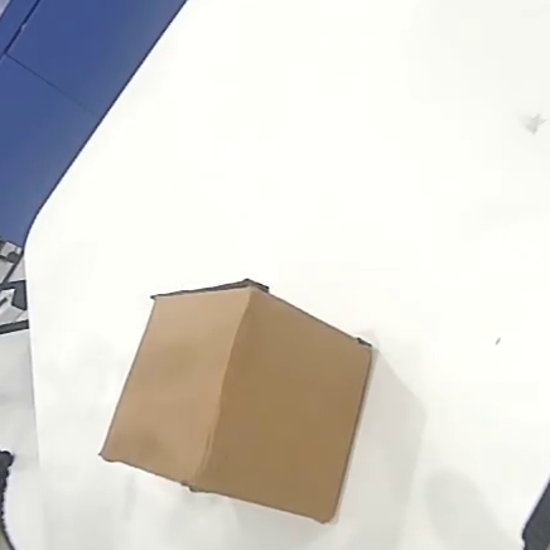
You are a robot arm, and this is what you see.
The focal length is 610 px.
> Width of the small brown carton please.
Just about 10.5 cm.
> Camera distance of the small brown carton?
About 23.7 cm.
